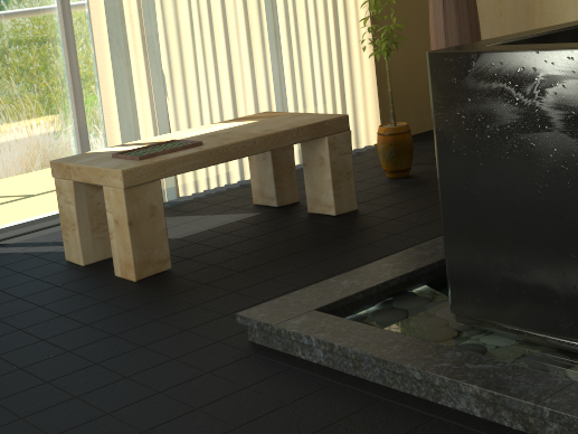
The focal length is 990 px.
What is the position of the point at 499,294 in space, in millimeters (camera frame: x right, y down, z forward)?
(527, 192, 2610)

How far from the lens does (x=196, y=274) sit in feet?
11.4

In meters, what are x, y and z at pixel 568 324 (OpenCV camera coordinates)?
(0.66, 0.25, 2.48)

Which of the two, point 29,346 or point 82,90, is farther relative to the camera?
point 82,90

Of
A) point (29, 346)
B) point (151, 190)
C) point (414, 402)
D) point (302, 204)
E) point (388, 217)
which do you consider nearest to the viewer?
point (414, 402)

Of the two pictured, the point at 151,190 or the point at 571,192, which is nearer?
the point at 571,192

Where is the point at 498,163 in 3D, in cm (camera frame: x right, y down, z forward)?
(51, -13, 251)

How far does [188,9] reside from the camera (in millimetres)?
4601

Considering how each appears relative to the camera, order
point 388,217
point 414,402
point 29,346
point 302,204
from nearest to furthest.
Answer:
1. point 414,402
2. point 29,346
3. point 388,217
4. point 302,204

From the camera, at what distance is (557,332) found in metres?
2.51

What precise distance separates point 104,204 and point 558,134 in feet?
6.36

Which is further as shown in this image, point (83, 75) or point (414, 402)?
point (83, 75)

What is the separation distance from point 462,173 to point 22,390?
128 centimetres

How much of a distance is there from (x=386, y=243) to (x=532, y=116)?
51.4 inches

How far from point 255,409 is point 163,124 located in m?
2.42

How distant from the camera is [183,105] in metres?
4.65

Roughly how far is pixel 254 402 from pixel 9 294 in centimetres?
140

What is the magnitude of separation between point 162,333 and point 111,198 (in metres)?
0.71

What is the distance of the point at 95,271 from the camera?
3.66 metres

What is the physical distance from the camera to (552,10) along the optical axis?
5.39m

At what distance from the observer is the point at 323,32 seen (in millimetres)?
5205

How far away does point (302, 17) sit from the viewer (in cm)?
506

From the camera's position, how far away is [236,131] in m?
3.96
